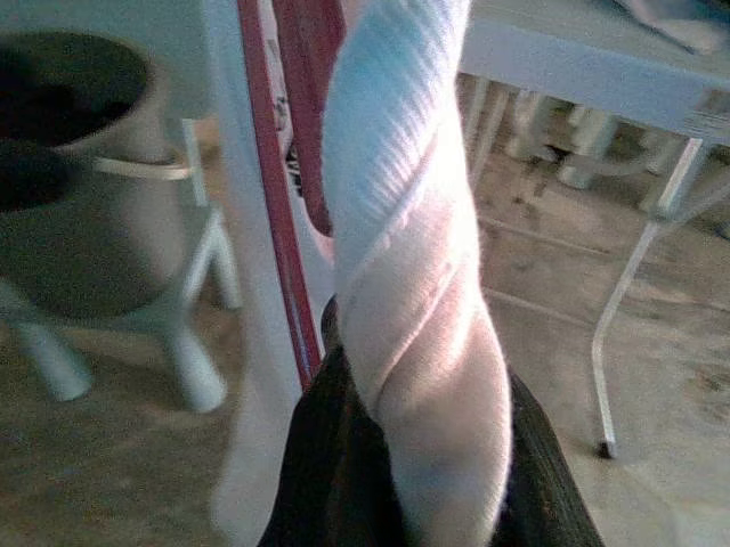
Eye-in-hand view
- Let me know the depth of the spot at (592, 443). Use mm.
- I'd estimate 894 mm.
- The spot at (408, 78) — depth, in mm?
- It's roughly 57 mm from the lens.
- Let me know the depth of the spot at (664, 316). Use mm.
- 1114 mm.
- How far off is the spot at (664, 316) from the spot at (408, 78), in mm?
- ~1286 mm
